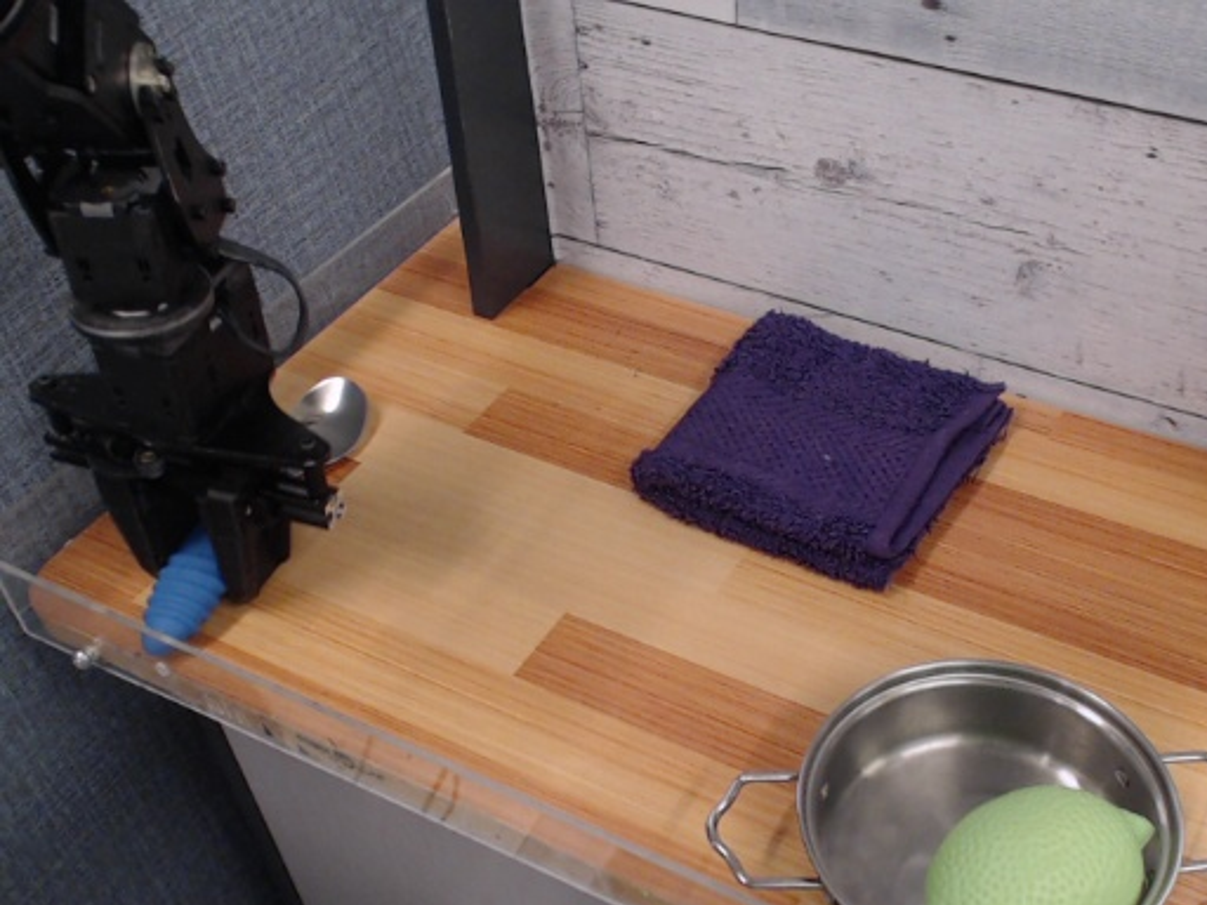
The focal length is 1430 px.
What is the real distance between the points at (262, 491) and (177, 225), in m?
0.087
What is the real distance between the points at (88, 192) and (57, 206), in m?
0.009
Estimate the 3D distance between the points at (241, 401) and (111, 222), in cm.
7.8
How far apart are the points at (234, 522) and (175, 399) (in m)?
0.044
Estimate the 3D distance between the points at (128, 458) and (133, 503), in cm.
1.4
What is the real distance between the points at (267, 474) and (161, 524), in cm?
5.2
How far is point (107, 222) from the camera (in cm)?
38.9
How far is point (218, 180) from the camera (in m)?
0.420
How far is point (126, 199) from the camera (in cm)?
38.9
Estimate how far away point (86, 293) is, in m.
0.404
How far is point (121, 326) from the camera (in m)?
0.404
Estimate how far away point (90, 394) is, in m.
0.453
